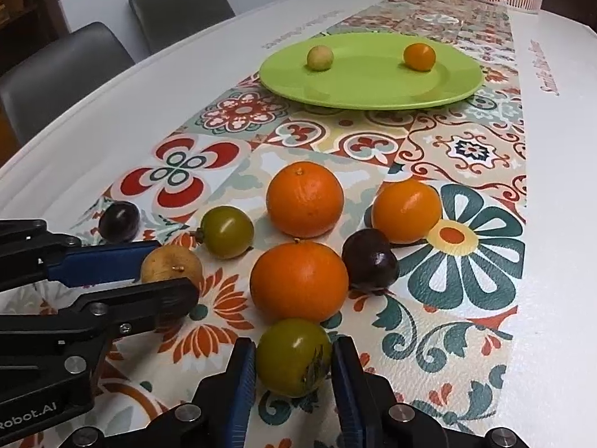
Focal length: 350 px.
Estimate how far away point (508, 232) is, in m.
0.165
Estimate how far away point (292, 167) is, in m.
0.171
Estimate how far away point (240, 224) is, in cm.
16.8
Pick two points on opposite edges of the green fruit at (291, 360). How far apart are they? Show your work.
Physical size ≈ 2.7 cm
Endpoints: (280, 394), (305, 320)
Size in pixels = √((305 − 280)² + (394 − 320)²) = 78 px
